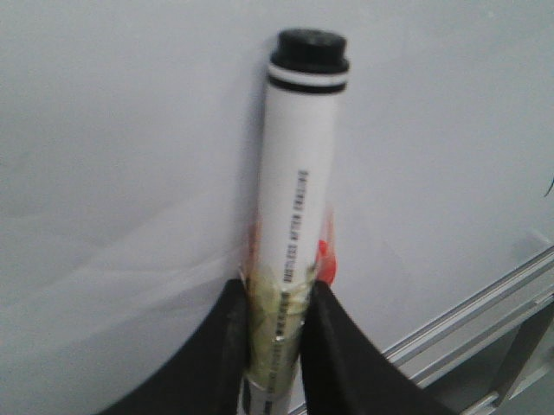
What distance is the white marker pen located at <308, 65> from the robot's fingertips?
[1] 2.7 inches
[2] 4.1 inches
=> [1]
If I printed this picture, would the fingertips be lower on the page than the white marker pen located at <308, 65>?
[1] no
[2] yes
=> [2]
